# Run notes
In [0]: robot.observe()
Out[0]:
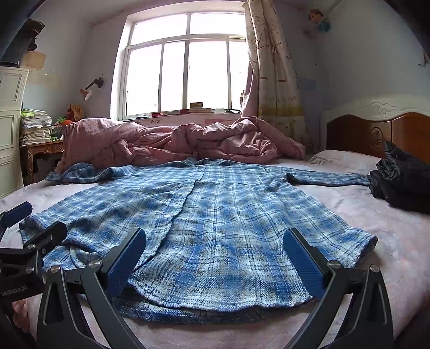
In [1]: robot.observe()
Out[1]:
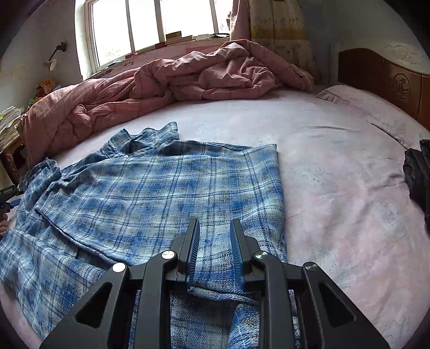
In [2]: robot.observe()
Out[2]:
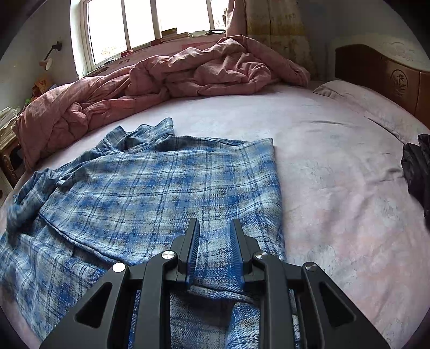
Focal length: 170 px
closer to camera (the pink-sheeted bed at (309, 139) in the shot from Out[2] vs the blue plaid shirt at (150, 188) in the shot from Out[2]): The blue plaid shirt.
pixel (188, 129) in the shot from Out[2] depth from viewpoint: 14in.
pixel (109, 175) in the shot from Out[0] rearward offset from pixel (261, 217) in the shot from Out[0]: 10in.
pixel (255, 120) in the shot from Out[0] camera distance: 43in.
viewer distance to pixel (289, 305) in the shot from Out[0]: 3in.
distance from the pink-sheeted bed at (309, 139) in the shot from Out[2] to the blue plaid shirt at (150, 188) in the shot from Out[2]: 12in.
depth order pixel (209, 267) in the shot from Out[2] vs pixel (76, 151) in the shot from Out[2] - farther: Pixel (76, 151) in the shot from Out[2].
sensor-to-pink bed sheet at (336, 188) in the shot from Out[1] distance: 7in.
